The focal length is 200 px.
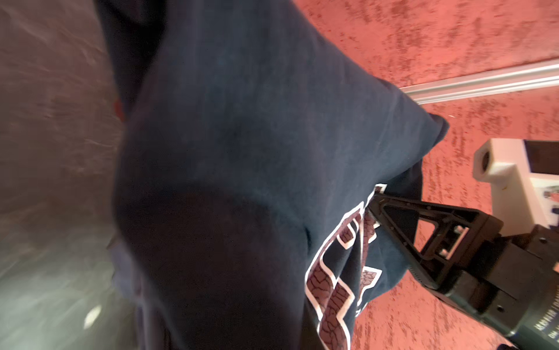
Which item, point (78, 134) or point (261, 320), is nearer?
point (261, 320)

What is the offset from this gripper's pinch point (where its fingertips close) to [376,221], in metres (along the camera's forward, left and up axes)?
(0.099, -0.098, 0.006)

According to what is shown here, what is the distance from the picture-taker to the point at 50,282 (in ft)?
0.299

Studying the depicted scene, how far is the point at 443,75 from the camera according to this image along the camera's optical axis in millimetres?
402

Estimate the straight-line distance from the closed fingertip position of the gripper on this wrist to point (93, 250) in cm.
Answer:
9.8

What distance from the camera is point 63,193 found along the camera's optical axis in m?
0.094

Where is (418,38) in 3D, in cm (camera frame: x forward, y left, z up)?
(31.0, -22.2, 19.9)

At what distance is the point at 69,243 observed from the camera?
0.314ft

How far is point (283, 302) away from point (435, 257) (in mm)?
151

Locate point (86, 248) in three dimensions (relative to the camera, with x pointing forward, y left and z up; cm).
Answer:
(10.1, 9.9, -3.6)

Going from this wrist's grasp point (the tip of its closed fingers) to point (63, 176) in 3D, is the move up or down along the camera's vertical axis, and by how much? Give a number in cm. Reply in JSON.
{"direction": "up", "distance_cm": 4.9}

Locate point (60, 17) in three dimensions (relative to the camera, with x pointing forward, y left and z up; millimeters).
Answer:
(92, 102, 68)

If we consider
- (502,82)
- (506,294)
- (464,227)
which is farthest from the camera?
(502,82)

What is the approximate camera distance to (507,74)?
1.198 feet

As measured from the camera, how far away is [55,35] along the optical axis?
0.091m

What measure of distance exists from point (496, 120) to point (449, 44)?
0.196m

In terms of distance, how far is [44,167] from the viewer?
0.292 feet

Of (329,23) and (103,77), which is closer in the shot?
(103,77)

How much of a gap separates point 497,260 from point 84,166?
0.831 ft

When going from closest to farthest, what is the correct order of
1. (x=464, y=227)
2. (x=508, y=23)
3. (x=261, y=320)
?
(x=261, y=320)
(x=464, y=227)
(x=508, y=23)

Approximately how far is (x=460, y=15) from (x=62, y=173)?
44.1cm

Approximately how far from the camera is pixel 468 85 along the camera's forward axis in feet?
1.318

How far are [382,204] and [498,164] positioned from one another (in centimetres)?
9.6

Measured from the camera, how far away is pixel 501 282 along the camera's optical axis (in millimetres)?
125

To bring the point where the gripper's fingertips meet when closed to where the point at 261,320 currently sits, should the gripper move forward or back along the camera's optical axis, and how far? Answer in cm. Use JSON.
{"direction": "back", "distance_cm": 2.9}

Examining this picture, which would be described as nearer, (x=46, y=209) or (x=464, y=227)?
(x=46, y=209)
